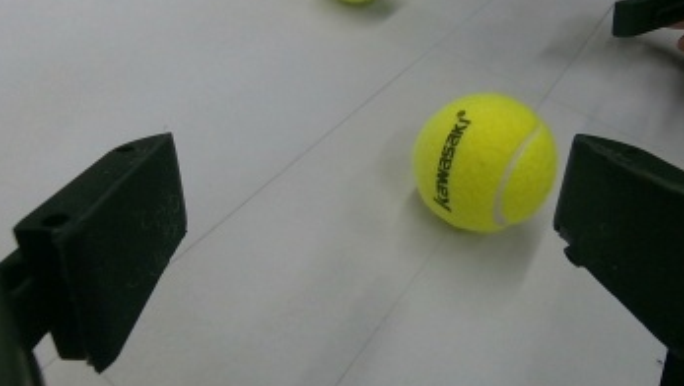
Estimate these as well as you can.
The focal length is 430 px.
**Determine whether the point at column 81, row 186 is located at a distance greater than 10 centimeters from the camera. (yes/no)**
No

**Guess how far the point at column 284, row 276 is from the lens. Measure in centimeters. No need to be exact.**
20 centimeters

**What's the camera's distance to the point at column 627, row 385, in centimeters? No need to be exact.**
18 centimeters

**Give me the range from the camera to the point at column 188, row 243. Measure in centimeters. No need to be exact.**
20 centimeters

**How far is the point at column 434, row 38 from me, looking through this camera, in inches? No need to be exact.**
14 inches

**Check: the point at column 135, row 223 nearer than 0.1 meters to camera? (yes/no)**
Yes

